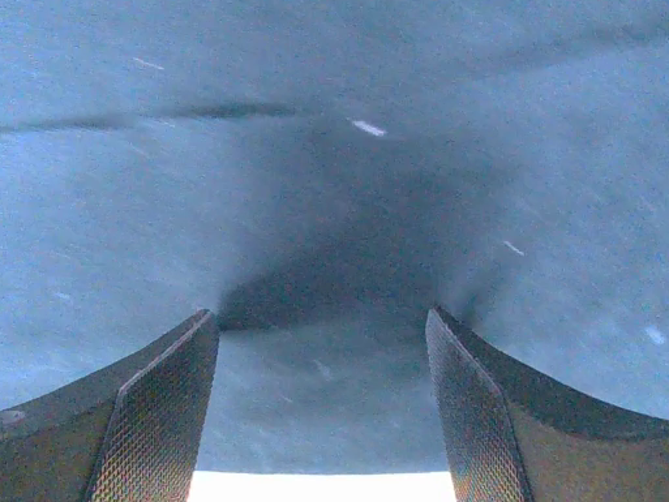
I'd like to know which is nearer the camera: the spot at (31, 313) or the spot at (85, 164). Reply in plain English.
Looking at the spot at (31, 313) and the spot at (85, 164), what sits nearer the lens is the spot at (85, 164).
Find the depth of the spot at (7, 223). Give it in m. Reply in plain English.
In this image, the depth of the spot at (7, 223) is roughly 0.148 m.
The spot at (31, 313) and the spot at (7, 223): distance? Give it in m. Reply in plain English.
The real-world distance between the spot at (31, 313) and the spot at (7, 223) is approximately 0.032 m.
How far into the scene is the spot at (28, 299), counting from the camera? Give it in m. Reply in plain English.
The range from the camera to the spot at (28, 299) is 0.160 m.
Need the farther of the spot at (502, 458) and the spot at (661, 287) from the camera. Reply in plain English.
Of the spot at (502, 458) and the spot at (661, 287), the more remote from the camera is the spot at (661, 287).
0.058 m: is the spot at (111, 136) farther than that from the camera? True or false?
True.
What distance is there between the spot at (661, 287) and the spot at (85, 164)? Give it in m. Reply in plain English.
The vector from the spot at (661, 287) to the spot at (85, 164) has a length of 0.158 m.
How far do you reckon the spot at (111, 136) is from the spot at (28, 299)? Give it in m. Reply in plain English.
A string stretched from the spot at (111, 136) to the spot at (28, 299) would measure 0.065 m.
